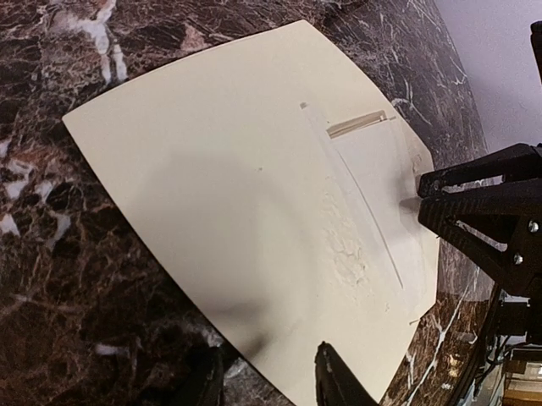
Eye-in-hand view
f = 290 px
closer one (pixel <262, 380>, pixel <455, 154>) ... pixel <262, 380>
pixel <373, 34> depth (from camera) ... 20.1 cm
farther of pixel <98, 333> and pixel <272, 249> ... pixel <272, 249>
pixel <346, 377> depth value ... 6.8 cm
pixel <36, 298> depth (from camera) ... 6.4 cm
